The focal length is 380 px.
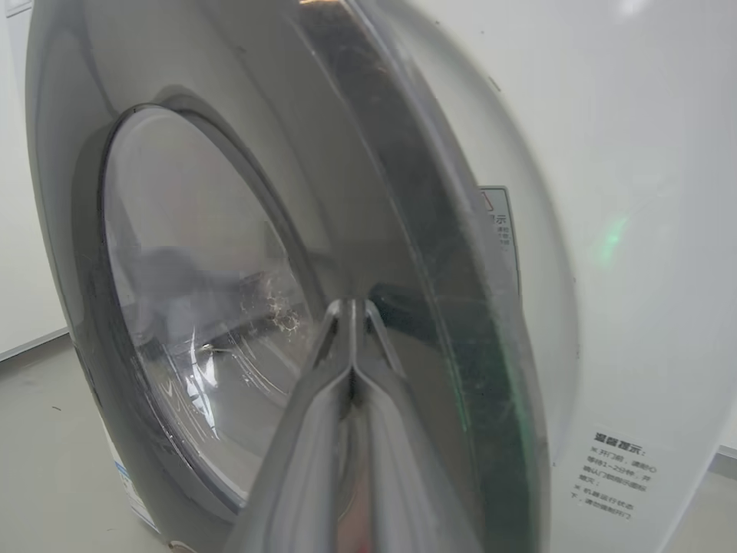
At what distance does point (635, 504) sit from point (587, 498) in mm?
20

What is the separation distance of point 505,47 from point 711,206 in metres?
0.096

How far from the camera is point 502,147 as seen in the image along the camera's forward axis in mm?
174

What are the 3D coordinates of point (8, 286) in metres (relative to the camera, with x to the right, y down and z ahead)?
(-0.816, 0.022, 0.775)

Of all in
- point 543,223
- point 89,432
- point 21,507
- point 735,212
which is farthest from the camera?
point 89,432

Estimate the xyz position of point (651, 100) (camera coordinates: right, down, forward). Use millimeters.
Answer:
(100, -62, 138)

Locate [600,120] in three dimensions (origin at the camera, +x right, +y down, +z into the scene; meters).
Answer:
(0.087, -0.059, 0.146)

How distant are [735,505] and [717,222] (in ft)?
3.005

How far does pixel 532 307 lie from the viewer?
0.195 m

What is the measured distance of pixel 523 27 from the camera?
14.8 cm

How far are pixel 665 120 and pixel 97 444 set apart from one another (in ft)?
3.124

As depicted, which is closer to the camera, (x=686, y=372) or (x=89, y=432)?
(x=686, y=372)

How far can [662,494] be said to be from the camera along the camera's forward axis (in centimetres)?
17.8

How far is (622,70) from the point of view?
0.139 metres

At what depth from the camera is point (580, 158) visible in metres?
0.154

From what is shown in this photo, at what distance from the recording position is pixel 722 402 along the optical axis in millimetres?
157

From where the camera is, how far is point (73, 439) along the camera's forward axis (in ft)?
2.352

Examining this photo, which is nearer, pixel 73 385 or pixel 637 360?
pixel 637 360

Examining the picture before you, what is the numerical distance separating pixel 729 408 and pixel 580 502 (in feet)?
0.275

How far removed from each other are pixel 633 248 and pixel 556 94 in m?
0.067

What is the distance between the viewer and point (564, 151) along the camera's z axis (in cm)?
15.6

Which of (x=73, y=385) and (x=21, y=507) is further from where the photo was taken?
(x=73, y=385)

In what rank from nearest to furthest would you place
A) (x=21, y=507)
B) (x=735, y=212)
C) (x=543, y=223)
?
(x=735, y=212) < (x=543, y=223) < (x=21, y=507)
